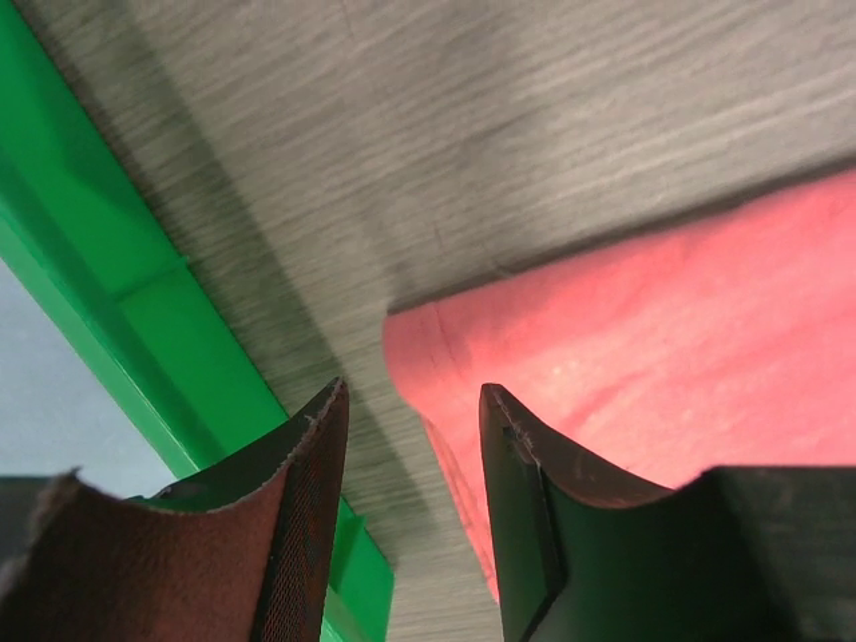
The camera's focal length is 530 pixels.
[request] how much further forward from the jaw tips to the green tray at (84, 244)
Answer in inches.
[reply] 1.1 inches or so.
[request] how much further forward from the jaw tips to the coral-red cloth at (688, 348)
Answer in inches.
[reply] 0.9 inches or so.
[request] The coral-red cloth sideways from the fingers: how far in inches?
[reply] 3.5 inches to the right, roughly.
[request] I need to line up with the green tray. How far sideways in inches?
[reply] For the green tray: 3.6 inches to the left.
